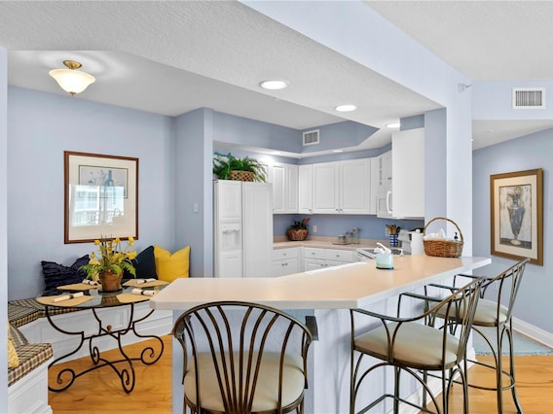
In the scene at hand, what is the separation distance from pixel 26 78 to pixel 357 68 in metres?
3.01

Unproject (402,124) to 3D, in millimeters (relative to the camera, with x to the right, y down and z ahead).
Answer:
(1179, -770, 3447)

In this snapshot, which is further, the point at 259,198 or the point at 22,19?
the point at 259,198

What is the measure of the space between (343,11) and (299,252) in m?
4.00

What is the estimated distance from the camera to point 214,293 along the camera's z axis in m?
1.63

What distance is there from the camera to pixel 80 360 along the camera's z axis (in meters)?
3.48

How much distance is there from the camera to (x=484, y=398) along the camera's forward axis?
2743 millimetres

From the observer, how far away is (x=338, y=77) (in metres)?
2.36

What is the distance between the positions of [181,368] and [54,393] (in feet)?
5.78

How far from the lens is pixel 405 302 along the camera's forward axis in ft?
8.07

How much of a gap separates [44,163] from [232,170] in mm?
2012

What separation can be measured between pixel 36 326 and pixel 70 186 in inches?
56.2

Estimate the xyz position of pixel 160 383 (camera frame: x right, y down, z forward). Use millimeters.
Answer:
(-953, 1447, 2994)

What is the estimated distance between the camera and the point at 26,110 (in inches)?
142

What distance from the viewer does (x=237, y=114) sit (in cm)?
473

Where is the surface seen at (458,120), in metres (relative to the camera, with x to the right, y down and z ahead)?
(1.59, -0.76, 3.23)

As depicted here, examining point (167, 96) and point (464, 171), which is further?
point (167, 96)

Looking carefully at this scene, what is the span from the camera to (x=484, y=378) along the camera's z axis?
10.0ft

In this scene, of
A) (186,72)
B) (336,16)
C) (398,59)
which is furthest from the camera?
(186,72)

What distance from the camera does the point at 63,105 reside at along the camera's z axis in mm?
3837

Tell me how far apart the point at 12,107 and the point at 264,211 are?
9.49 ft

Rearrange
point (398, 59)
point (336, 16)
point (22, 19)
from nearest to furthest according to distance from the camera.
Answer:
point (22, 19) → point (336, 16) → point (398, 59)
